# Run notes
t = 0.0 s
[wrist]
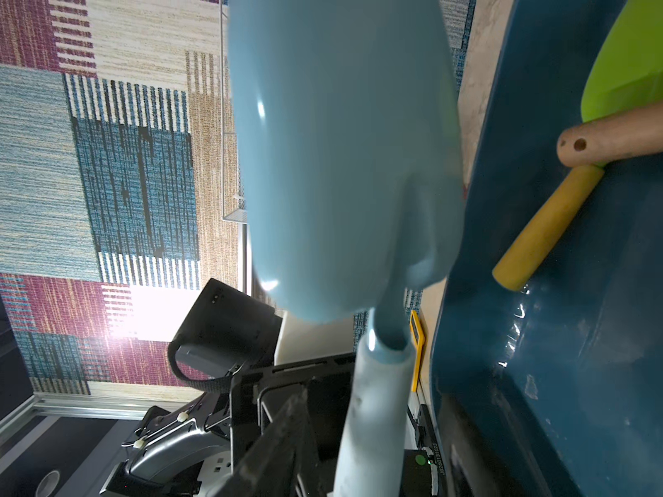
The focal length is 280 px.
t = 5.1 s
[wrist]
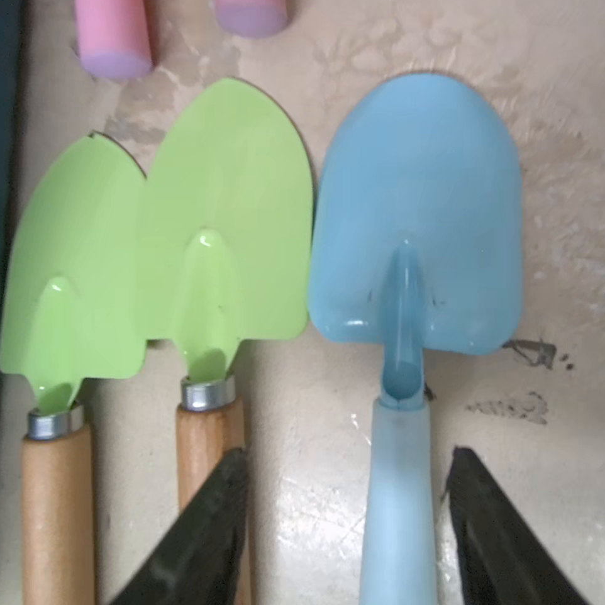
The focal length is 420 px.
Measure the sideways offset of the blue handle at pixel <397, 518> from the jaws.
1.3 cm right
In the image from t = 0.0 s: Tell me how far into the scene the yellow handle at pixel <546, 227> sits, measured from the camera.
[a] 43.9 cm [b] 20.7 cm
[b] 20.7 cm
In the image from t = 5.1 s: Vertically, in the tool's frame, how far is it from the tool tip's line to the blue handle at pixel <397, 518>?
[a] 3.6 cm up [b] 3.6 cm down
[b] 3.6 cm down
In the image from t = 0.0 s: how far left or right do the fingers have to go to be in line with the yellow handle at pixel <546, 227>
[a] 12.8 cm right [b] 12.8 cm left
[a] 12.8 cm right
